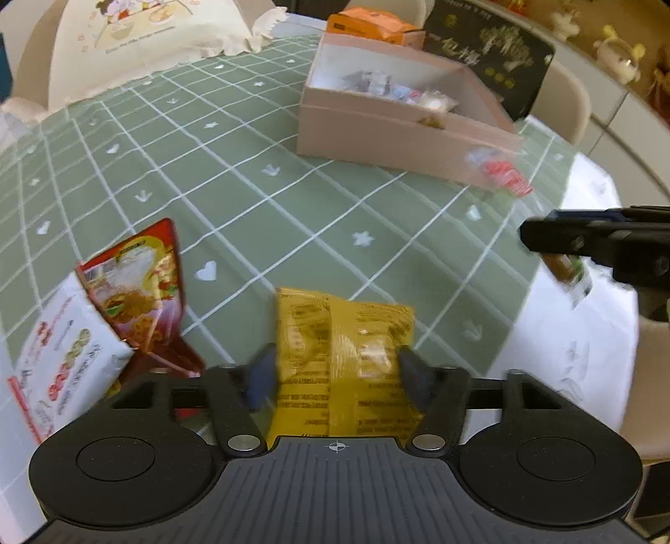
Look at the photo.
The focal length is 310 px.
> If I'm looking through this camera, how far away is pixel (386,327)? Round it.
Close to 0.15 meters.
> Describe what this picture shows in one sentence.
A black robotic gripper is positioned around a yellow packet on a green checked tablecloth, with other packets to the left and an open pink box of small wrapped items behind.
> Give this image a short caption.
Gripper reaching for a yellow packet
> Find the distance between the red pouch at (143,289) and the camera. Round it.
The camera is 0.16 meters from the red pouch at (143,289).
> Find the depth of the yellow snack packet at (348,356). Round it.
Somewhere near 0.13 meters.
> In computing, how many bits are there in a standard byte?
Eight bits
